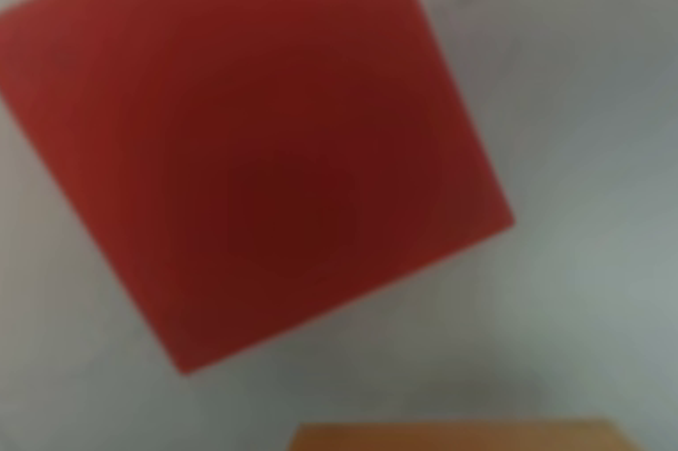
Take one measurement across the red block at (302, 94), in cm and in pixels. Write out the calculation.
True size ~ 4.0 cm
Endpoints: (70, 201), (433, 34)
Size in the image = sqrt((433 - 70)**2 + (201 - 34)**2) = 400 px
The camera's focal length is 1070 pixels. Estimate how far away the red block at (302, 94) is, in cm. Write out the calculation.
Distance = focal length * true size / size in the image = 1070 * 4.0 / 400 = 10.7 cm
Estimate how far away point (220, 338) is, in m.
0.116
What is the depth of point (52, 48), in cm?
10.1
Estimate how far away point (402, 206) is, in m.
0.112
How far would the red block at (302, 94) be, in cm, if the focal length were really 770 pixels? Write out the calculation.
Distance = focal length * true size / size in the image = 770 * 4.0 / 400 = 7.7 cm
